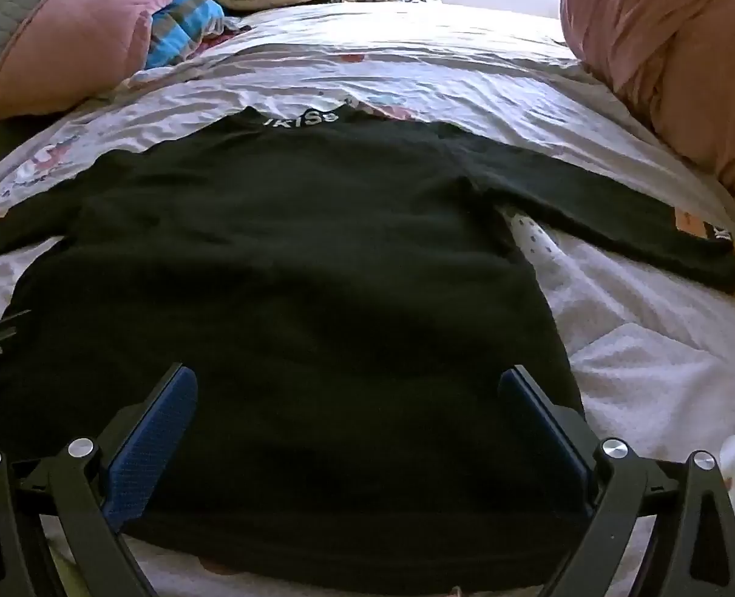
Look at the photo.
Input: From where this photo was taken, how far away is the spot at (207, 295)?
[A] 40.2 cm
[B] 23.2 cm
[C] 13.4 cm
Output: [B] 23.2 cm
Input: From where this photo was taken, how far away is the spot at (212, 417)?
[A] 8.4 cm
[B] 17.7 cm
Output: [B] 17.7 cm
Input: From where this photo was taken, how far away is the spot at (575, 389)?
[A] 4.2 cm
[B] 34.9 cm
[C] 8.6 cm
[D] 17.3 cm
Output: [D] 17.3 cm
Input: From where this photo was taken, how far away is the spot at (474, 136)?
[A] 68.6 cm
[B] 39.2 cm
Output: [B] 39.2 cm
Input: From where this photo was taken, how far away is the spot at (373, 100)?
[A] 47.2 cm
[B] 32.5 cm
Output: [A] 47.2 cm
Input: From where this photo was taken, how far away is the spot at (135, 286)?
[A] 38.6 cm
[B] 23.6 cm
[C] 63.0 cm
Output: [B] 23.6 cm
